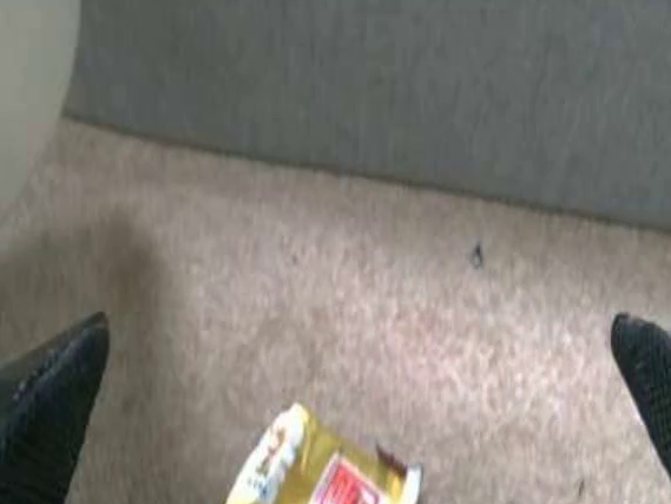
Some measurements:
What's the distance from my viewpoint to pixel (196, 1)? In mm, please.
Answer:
Somewhere near 336 mm.
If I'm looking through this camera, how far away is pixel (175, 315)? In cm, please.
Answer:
Its depth is about 32.0 cm.
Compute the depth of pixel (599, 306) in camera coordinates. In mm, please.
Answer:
Looks like 348 mm.
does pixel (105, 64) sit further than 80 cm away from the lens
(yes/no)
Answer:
no
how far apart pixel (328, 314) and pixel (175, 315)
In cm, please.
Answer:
I get 8.7 cm.
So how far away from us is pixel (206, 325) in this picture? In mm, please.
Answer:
Close to 319 mm.
